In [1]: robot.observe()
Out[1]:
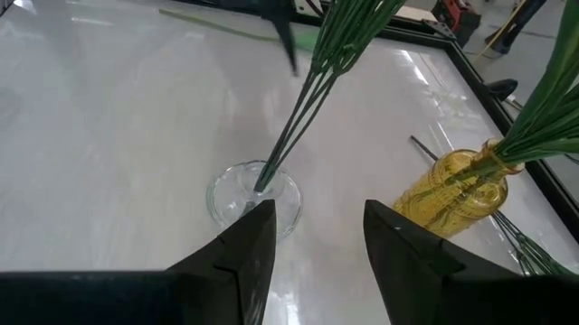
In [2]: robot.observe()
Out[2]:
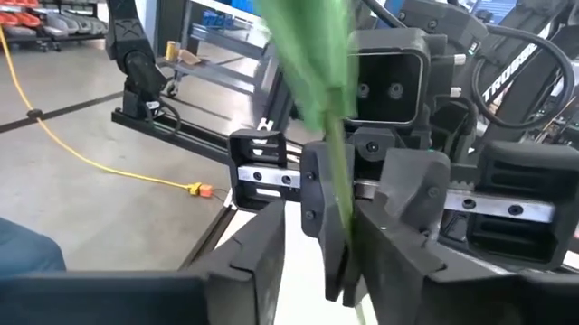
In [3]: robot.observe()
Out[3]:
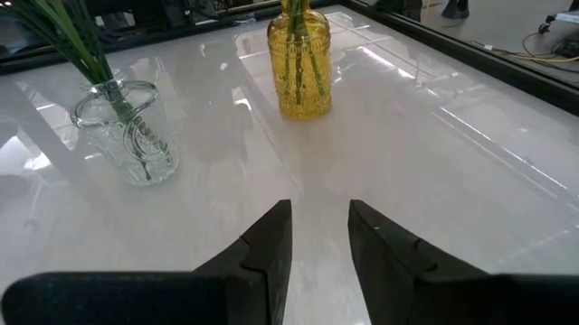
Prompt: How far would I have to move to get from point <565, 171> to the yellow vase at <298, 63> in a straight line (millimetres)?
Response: 252 mm

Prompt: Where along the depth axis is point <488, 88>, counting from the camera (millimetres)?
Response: 347 mm

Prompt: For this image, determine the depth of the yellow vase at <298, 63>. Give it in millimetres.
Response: 293 mm

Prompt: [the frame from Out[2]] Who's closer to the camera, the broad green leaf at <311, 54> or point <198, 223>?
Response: the broad green leaf at <311, 54>

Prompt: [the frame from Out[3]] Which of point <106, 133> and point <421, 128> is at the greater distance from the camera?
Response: point <421, 128>

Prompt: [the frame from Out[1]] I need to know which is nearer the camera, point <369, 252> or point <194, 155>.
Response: point <369, 252>

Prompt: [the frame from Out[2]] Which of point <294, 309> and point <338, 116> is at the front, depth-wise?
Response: point <338, 116>

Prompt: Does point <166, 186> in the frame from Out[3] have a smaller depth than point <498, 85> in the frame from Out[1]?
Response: yep

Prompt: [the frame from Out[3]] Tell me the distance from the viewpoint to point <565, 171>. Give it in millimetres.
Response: 241 mm

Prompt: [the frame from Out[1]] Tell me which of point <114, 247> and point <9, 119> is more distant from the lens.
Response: point <9, 119>

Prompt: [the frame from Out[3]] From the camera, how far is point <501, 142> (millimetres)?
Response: 274 mm

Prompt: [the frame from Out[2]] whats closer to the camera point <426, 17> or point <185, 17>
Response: point <426, 17>

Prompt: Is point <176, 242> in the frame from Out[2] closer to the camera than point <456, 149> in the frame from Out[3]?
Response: nope

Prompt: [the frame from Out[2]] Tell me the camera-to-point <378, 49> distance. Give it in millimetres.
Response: 145 mm

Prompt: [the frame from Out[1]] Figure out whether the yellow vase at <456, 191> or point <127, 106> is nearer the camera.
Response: the yellow vase at <456, 191>

